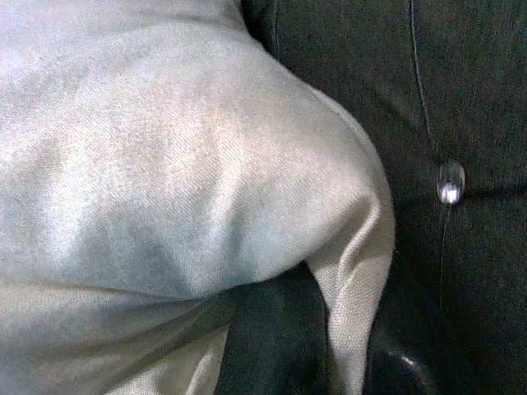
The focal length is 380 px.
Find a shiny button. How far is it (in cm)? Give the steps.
Position in the image: (452, 174)
Edges: (450, 161), (450, 204)
Apparent size = 204 - 161 = 43 px
Physical size ≈ 1.9 cm
Depth = focal length · physical size / apparent size = 380 · 1.9 / 43 = 16.8 cm
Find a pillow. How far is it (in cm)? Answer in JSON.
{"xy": [175, 171], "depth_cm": 6.0}
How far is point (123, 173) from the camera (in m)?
0.061
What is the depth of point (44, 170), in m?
0.064
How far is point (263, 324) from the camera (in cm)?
6.1
